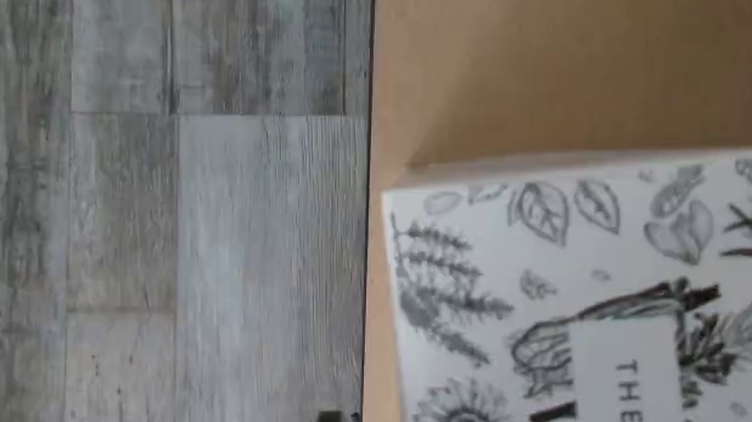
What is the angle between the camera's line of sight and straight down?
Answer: about 5 deg
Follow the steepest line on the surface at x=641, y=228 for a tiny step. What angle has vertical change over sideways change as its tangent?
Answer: about 6 deg
